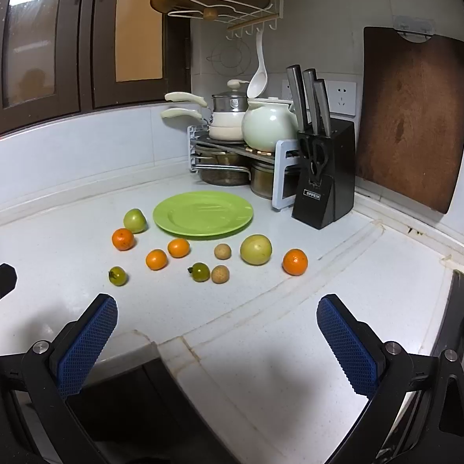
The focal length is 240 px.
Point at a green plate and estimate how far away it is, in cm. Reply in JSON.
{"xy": [201, 212], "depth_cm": 55.7}
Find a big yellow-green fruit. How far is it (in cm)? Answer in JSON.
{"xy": [256, 249], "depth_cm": 37.1}
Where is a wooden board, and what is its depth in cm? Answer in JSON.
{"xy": [407, 114], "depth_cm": 36.2}
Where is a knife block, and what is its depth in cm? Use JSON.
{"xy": [322, 201], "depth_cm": 46.6}
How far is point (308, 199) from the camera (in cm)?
49.3
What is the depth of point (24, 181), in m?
0.538
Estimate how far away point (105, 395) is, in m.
0.216
